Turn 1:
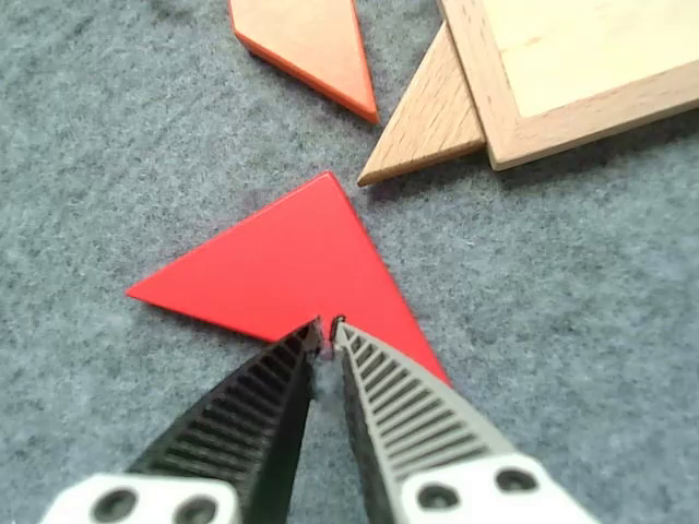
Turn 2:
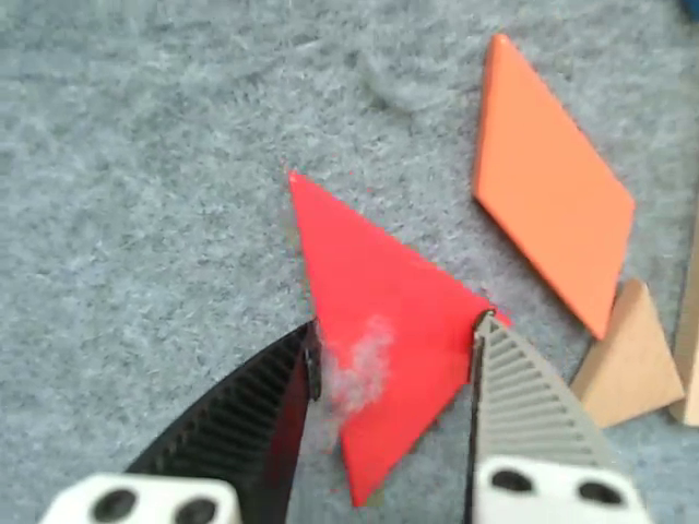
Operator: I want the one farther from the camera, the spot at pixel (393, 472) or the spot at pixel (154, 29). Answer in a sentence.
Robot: In this photo, of the spot at pixel (393, 472) and the spot at pixel (154, 29), the more distant one is the spot at pixel (393, 472).
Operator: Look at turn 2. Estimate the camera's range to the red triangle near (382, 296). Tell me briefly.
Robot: The red triangle near (382, 296) sits 12 cm from the camera.
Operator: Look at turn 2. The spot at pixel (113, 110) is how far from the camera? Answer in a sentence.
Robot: The spot at pixel (113, 110) appears at a camera distance of 12 cm.
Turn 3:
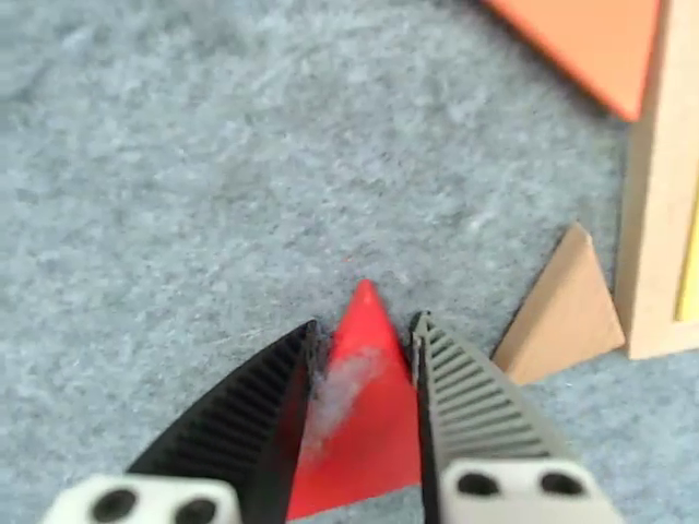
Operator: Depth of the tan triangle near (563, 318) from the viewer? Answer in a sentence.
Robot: The distance between the camera and the tan triangle near (563, 318) comes out to 11 cm.
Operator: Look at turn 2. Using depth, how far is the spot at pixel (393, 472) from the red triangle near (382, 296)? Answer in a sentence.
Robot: A string stretched from the spot at pixel (393, 472) to the red triangle near (382, 296) would measure 6 cm.
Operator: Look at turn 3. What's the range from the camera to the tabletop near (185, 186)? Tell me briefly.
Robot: The tabletop near (185, 186) sits 10 cm from the camera.
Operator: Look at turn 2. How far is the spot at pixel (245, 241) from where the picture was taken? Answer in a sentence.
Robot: The distance between the camera and the spot at pixel (245, 241) comes out to 12 cm.
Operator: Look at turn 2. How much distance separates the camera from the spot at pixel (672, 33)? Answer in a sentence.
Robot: The spot at pixel (672, 33) has a depth from the camera of 11 cm.
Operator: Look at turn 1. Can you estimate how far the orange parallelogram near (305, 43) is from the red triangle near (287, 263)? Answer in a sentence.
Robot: The straight-line distance between the red triangle near (287, 263) and the orange parallelogram near (305, 43) is 6 cm.
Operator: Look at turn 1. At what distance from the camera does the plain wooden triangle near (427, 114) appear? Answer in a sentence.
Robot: The estimated depth of the plain wooden triangle near (427, 114) from the camera is 13 cm.
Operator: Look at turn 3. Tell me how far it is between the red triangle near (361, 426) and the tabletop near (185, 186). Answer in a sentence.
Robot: The estimated distance from the tabletop near (185, 186) to the red triangle near (361, 426) is 7 cm.
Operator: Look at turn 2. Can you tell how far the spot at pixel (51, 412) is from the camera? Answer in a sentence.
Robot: Measured from the camera, the spot at pixel (51, 412) is 14 cm away.
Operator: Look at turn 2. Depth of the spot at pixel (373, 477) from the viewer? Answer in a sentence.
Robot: Seen from the camera, the spot at pixel (373, 477) lies at a depth of 14 cm.
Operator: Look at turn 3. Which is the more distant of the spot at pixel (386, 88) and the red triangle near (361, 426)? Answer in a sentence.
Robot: Looking at the spot at pixel (386, 88) and the red triangle near (361, 426), the one further back is the red triangle near (361, 426).
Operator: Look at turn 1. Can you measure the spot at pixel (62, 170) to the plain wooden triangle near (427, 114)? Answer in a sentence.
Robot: The Euclidean distance from the spot at pixel (62, 170) to the plain wooden triangle near (427, 114) measures 11 cm.
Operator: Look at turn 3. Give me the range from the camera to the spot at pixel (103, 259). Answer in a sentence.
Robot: The camera is separated from the spot at pixel (103, 259) by 10 cm.
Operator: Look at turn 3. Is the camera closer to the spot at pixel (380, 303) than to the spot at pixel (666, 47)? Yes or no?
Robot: No
